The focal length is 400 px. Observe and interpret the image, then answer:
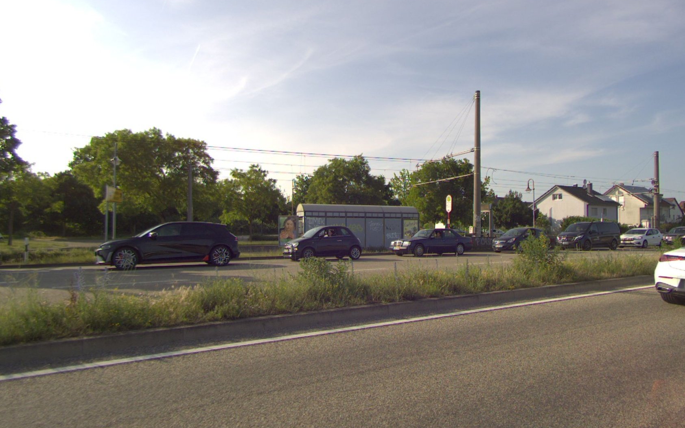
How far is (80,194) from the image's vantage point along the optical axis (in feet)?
179

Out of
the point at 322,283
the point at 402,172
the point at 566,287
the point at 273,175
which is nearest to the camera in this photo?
the point at 322,283

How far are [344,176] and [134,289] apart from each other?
107 feet

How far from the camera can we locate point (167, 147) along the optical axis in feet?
110

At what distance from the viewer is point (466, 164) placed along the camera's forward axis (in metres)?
43.1

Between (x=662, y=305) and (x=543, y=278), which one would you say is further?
(x=543, y=278)

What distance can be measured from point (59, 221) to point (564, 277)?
7333cm

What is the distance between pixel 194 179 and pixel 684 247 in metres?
39.5

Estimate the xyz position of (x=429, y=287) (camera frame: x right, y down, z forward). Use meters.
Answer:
(1.54, 1.23, 7.03)

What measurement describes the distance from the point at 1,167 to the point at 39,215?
48.2 metres

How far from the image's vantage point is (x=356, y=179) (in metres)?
40.5

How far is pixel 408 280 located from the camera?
24.1ft

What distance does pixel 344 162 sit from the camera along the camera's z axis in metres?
41.8

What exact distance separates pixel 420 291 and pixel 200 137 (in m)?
34.4

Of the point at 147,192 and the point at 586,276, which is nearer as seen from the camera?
the point at 586,276

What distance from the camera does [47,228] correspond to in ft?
197

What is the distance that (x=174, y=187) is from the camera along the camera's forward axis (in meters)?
33.0

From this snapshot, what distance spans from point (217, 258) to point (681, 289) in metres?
12.7

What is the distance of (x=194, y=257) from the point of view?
14113 millimetres

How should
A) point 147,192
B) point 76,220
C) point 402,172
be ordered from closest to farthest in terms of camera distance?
point 147,192
point 76,220
point 402,172

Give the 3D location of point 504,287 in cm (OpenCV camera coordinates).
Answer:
(317, 136, 775)

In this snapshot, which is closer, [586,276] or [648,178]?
[586,276]

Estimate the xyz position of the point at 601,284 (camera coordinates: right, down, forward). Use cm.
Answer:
(596, 155, 914)
